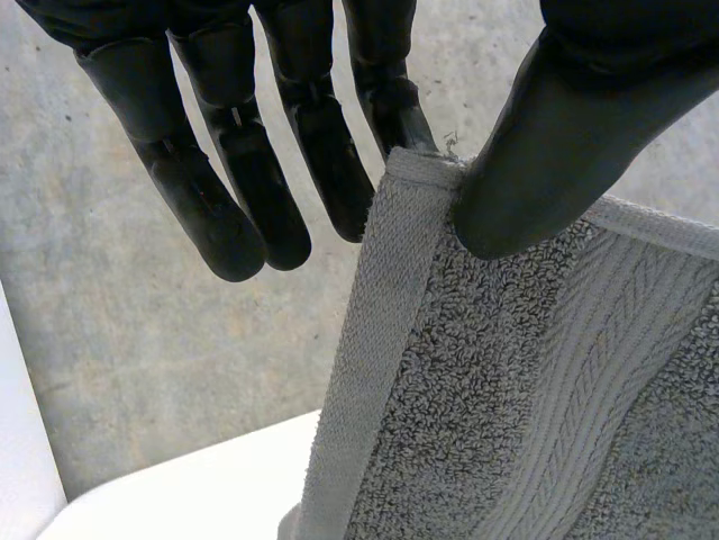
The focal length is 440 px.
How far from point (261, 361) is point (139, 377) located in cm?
15.9

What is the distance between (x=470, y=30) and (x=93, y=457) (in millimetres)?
827

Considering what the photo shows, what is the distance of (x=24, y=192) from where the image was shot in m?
0.56

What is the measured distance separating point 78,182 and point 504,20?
2.255 ft

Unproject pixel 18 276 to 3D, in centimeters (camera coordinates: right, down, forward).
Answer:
(-43.6, 0.3, 55.7)

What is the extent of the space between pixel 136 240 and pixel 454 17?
0.58 meters

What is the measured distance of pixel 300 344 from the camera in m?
0.63

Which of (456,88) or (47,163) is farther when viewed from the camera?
(456,88)

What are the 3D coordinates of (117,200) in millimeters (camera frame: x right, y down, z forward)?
(-323, -97, 582)

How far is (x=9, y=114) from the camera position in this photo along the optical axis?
558 mm

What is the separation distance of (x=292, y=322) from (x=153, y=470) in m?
0.26

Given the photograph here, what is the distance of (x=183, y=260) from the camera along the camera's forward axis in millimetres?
599

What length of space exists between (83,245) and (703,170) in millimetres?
1023

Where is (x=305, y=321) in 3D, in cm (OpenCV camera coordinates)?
(-8.0, 6.8, 63.2)

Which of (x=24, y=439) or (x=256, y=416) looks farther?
(x=256, y=416)

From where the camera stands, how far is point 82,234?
22.56 inches

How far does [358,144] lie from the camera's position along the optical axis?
659 millimetres

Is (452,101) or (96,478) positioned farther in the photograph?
(452,101)

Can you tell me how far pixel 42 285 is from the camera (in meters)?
0.56

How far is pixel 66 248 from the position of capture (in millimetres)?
569

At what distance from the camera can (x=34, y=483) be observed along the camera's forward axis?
0.49 m
